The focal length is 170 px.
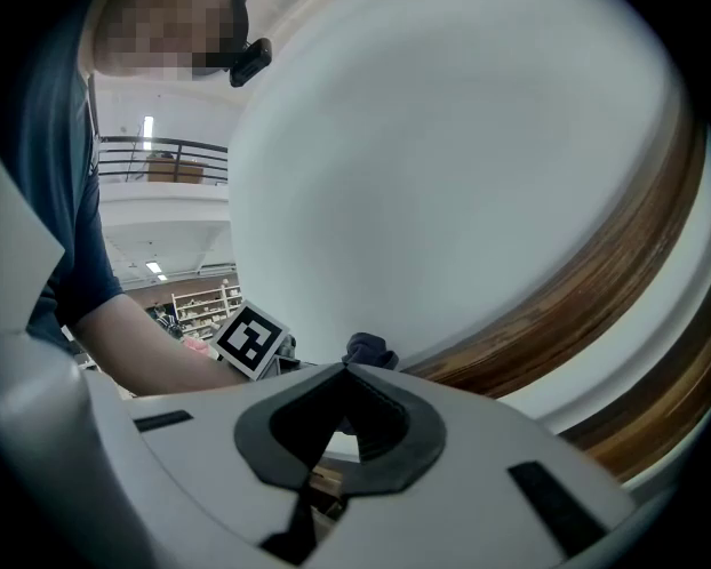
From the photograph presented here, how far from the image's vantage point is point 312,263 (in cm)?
34.5

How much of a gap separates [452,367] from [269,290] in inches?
18.82

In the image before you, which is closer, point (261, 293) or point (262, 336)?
point (262, 336)

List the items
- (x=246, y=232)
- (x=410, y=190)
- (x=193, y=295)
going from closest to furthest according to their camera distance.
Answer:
1. (x=410, y=190)
2. (x=246, y=232)
3. (x=193, y=295)

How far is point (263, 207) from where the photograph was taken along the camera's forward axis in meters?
0.423

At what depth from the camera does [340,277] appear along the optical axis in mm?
311

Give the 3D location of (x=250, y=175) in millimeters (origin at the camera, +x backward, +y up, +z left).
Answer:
(-445, 349, 332)

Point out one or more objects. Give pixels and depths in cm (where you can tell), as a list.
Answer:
- handrail (582, 295)
- cloth (370, 350): 23.4 cm

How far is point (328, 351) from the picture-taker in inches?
14.53

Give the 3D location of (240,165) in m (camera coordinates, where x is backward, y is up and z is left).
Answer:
(-0.482, 0.435, 0.416)

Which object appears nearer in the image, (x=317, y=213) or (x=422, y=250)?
(x=422, y=250)

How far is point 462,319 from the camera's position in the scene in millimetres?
204

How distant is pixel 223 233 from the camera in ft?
7.791

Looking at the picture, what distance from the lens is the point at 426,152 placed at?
7.43 inches

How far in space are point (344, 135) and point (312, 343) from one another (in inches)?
17.36

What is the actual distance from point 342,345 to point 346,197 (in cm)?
28.1

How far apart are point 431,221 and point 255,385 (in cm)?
24.0

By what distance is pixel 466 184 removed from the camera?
17.2cm
